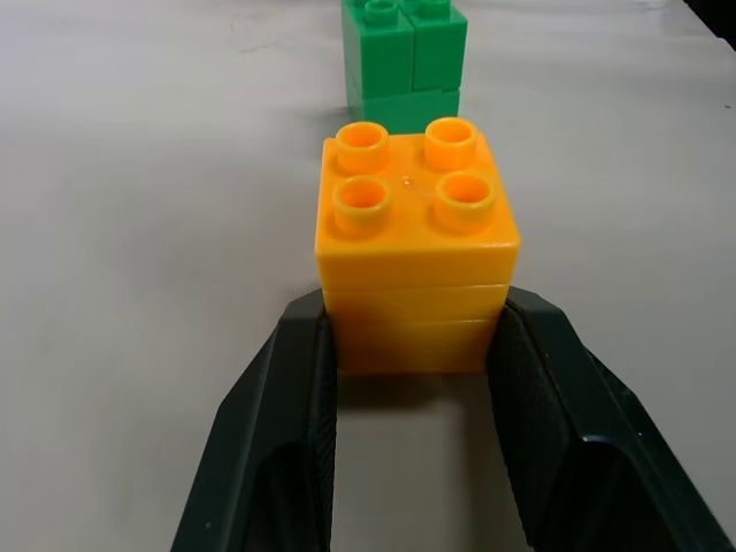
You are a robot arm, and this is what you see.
- What margin of depth does the point at <361, 90> have over the point at <442, 358> (centimeters)?
= 3.9
- please estimate depth for the point at <505, 217>
Use centimeters.
= 7.7
- Figure out the depth difference between the point at <690, 48> and the closer point at <430, 430>
Use centimeters.
= 11.3
